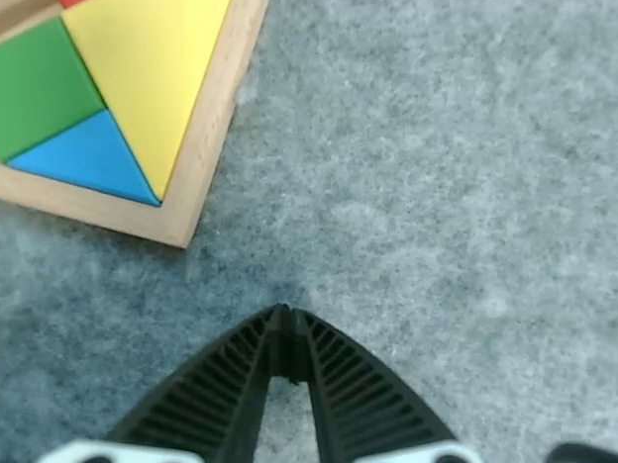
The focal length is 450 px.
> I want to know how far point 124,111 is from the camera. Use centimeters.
13cm
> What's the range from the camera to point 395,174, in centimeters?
14cm
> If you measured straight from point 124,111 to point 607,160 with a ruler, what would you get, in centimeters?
15cm
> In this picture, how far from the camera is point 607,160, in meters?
0.14m
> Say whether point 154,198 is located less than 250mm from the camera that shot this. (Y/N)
Y
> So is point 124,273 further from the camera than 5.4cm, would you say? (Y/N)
Y
